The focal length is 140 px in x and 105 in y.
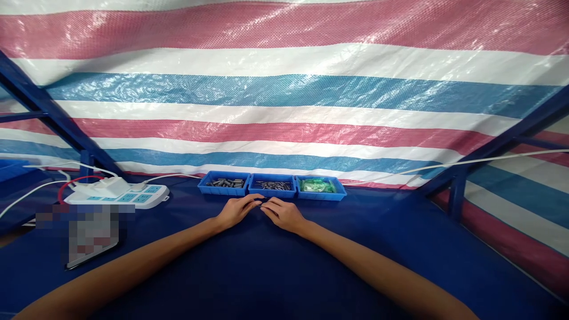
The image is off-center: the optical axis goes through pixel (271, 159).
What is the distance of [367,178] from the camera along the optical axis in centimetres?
50.8

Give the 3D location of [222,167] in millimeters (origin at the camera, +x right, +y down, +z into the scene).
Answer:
(-171, 35, 487)

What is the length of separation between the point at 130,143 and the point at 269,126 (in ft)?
1.438

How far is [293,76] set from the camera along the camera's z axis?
0.274m

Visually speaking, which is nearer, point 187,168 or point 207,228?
point 207,228

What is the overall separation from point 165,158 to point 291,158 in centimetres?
40.7

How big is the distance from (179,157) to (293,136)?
1.201ft

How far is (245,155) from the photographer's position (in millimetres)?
450

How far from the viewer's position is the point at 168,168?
484mm

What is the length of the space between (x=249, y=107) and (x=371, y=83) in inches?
10.58

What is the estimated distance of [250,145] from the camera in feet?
1.377

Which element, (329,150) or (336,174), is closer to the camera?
(329,150)

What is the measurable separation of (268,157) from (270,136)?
0.093 m

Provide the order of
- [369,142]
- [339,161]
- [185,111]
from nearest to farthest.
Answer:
1. [185,111]
2. [369,142]
3. [339,161]

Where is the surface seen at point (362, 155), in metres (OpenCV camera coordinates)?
(0.281, -0.016, 0.426)

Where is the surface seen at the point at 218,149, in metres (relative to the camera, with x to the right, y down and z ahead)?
(-0.160, -0.042, 0.422)

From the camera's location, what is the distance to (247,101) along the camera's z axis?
12.51 inches

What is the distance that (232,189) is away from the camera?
0.432 m

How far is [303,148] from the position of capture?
0.415m

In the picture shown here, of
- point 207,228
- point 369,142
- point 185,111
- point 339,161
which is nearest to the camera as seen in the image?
point 207,228

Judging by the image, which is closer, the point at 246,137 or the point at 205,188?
the point at 246,137

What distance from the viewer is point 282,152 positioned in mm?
429

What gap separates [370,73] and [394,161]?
1.187 feet
